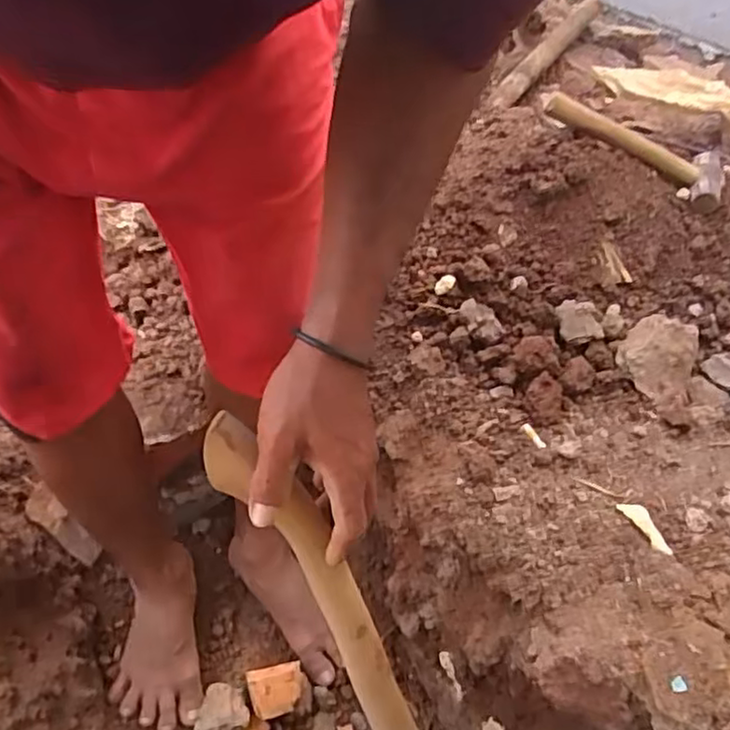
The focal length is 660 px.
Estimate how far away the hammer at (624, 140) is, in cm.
99.4
